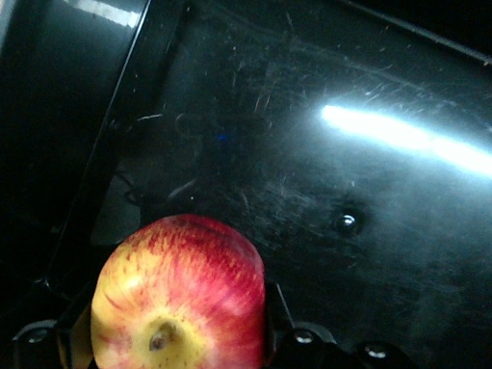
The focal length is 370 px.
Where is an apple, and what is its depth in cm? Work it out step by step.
Location: (177, 305)
Endpoints: (91, 308), (264, 308)
Apparent size = 264 - 91 = 173 px
True size ≈ 6.1 cm
Distance = focal length × true size / apparent size = 370 × 6.1 / 173 = 13.0 cm
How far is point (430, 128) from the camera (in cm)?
20.1
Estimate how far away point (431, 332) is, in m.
0.21
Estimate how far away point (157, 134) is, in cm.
21.0
